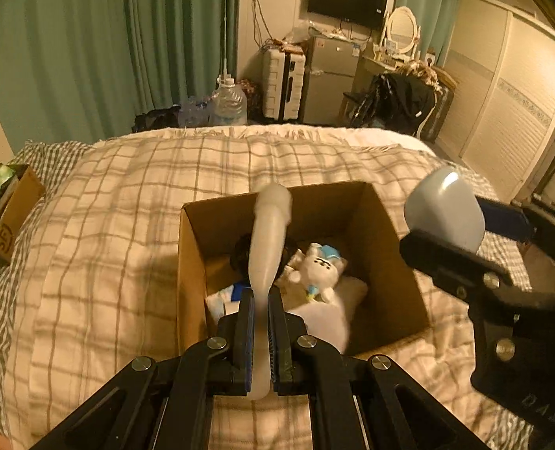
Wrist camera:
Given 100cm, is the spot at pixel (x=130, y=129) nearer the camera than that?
No.
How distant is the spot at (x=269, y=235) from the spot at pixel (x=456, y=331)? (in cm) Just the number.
35.7
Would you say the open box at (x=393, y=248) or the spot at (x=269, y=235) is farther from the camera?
open box
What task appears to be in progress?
Handling items in a box
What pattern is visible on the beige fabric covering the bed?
The beige fabric has a checked pattern of crossing lines.
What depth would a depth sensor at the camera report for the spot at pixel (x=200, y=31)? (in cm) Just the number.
150.5
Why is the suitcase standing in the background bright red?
The suitcase in the background is not red; it is white or silver.
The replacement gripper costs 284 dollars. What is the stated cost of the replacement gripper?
284 dollars
